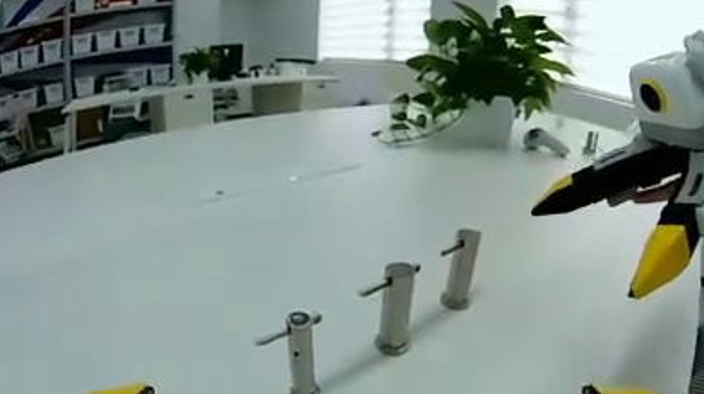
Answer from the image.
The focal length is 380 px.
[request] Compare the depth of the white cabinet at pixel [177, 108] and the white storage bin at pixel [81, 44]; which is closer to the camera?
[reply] white cabinet
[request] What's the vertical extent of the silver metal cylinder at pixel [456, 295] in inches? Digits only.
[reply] 2.4
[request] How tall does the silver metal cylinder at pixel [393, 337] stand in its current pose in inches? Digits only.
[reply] 2.5
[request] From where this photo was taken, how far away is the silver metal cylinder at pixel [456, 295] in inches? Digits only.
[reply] 12.0
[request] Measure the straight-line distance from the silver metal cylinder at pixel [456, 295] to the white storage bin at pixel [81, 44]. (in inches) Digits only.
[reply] 213.2
